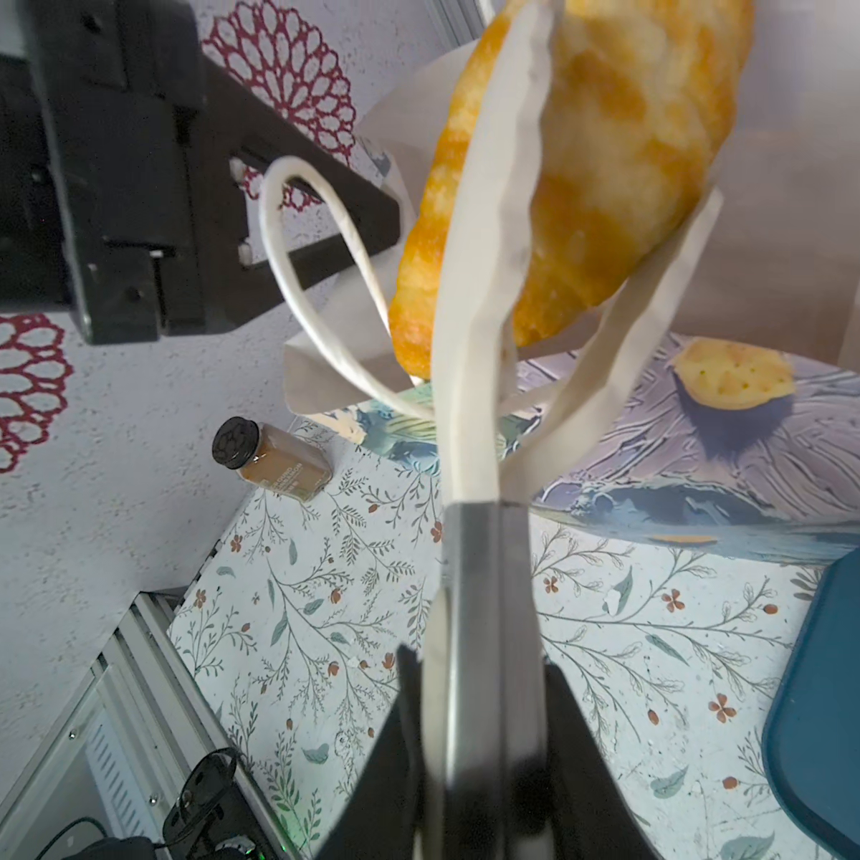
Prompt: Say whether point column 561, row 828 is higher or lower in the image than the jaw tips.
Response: lower

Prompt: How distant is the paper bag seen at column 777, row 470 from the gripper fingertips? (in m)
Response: ~0.099 m

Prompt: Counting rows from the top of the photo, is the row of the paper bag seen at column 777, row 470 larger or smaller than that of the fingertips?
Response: smaller

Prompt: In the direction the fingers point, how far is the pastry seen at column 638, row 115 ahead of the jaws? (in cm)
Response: ~5.1 cm

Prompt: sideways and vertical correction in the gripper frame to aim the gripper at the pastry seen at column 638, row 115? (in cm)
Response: right by 3.2 cm / up by 9.5 cm

